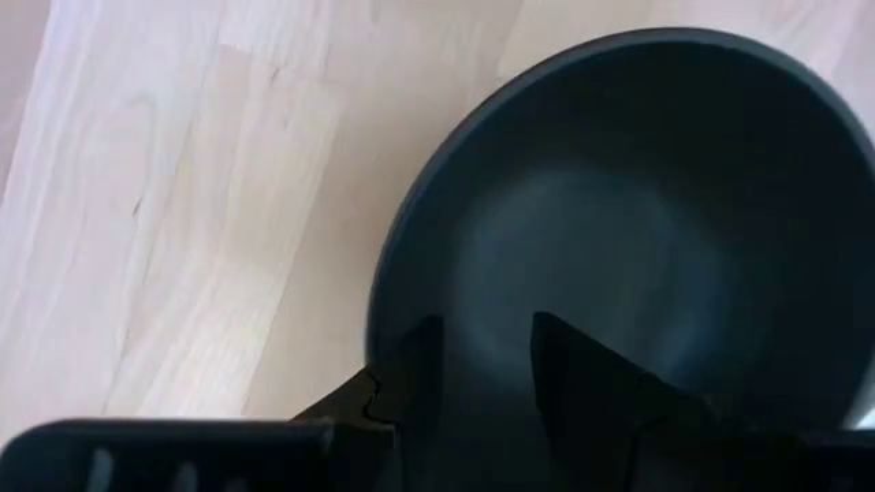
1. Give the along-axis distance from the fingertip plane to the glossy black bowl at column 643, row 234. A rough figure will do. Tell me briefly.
About 5 cm, forward only.
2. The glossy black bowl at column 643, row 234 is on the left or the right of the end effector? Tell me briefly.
Right.
